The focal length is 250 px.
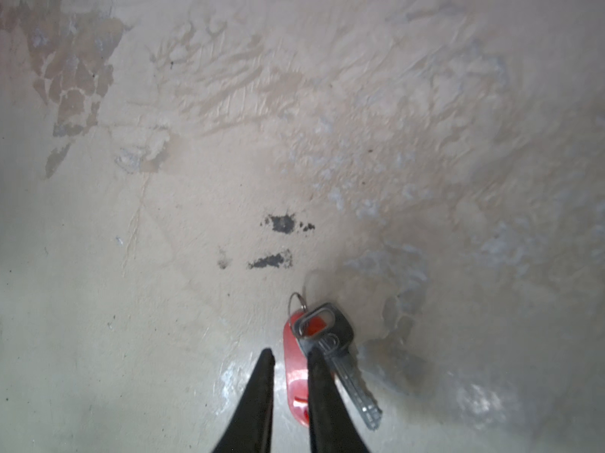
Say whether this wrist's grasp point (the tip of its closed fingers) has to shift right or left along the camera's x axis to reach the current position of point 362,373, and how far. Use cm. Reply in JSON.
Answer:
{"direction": "right", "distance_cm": 3.1}

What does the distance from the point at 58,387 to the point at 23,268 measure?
0.294ft

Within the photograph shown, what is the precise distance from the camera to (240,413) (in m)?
0.067

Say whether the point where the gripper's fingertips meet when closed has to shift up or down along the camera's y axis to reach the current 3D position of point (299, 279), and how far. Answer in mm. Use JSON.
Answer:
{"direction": "up", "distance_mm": 26}

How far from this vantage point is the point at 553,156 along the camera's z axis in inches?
3.60

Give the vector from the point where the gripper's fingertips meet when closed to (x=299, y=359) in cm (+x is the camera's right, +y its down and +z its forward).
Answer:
(0.4, 0.6, 2.0)

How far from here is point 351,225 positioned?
0.112 meters

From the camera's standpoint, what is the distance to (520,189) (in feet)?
0.309

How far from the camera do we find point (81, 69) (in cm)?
16.6

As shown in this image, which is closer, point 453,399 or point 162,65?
point 453,399

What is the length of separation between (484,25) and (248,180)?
0.110 m

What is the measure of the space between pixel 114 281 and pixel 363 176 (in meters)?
0.163

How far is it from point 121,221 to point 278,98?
121mm

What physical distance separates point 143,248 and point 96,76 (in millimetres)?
114

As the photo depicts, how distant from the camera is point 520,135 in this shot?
9.4cm

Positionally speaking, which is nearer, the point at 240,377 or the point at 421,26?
the point at 421,26

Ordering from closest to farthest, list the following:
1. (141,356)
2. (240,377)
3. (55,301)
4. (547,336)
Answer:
(547,336)
(240,377)
(141,356)
(55,301)

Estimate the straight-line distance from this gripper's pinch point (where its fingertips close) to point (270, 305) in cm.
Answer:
3.4

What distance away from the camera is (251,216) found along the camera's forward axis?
0.417ft

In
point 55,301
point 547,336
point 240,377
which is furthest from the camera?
point 55,301

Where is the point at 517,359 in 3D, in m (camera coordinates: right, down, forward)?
(0.076, 0.044, 0.095)

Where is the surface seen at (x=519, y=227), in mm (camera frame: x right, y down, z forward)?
(77, 0, 94)

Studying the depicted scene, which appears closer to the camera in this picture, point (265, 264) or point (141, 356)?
point (265, 264)

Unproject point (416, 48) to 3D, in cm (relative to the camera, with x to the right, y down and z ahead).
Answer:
(4.5, -6.7, 10.4)

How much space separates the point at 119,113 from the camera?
0.155 metres

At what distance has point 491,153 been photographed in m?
0.097

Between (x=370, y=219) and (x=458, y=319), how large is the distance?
4.8 centimetres
